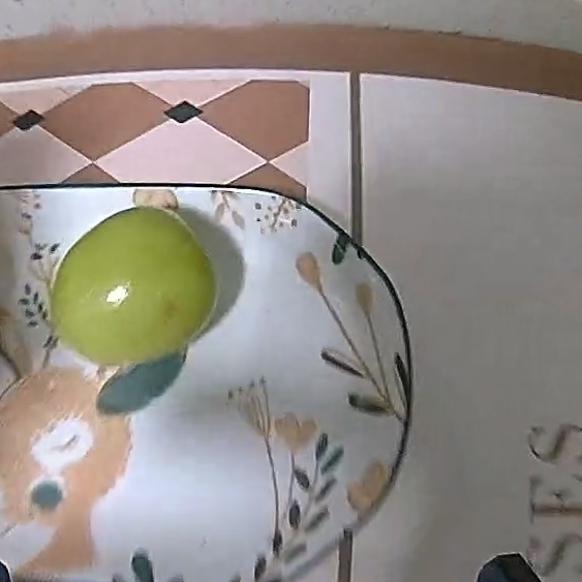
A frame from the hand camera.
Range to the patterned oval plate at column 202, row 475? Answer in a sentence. It's roughly 23.8 cm from the lens.
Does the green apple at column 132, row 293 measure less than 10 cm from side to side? Yes.
